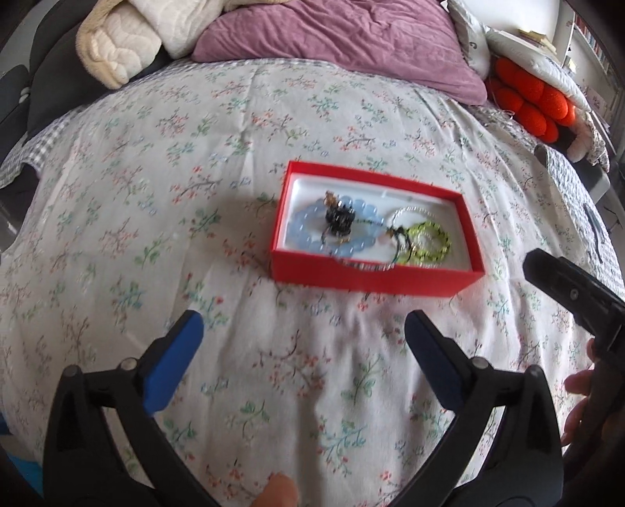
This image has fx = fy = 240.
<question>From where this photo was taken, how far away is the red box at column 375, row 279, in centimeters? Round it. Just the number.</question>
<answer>18</answer>
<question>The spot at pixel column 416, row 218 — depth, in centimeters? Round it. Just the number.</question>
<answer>21</answer>
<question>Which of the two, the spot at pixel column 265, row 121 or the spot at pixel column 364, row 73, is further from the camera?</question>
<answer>spot at pixel column 364, row 73</answer>
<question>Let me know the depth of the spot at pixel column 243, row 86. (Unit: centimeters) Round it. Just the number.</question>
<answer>32</answer>
